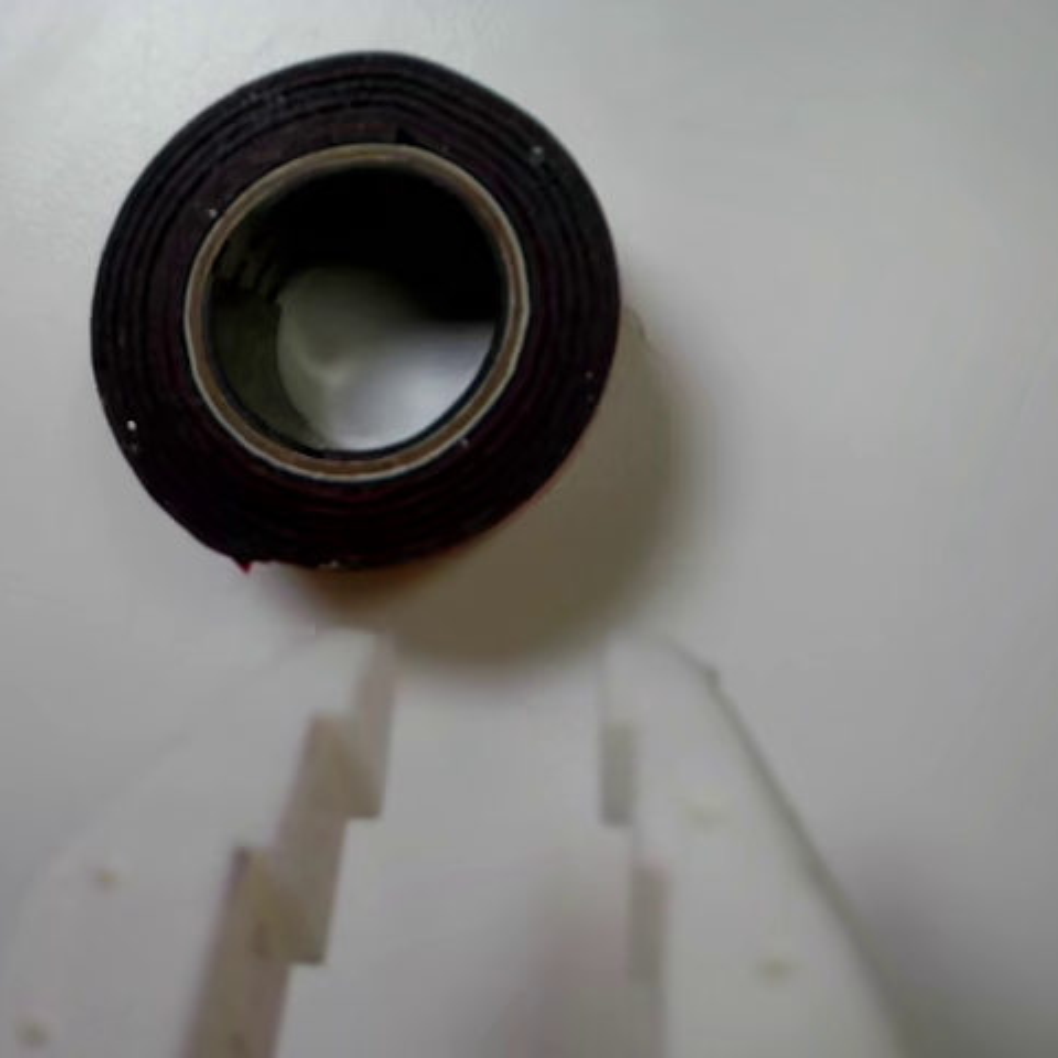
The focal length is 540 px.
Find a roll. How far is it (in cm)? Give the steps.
Position in the image: (173, 450)
Opposite edges: (93, 311), (620, 311)
Size in the image = 620 − 93 = 527 px
Real size ≈ 13.8 cm
Depth = focal length × real size ÷ size in the image = 540 × 13.8 ÷ 527 = 14.1 cm
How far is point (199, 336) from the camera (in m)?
0.142
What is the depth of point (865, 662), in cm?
16.6
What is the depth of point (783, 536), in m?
0.170
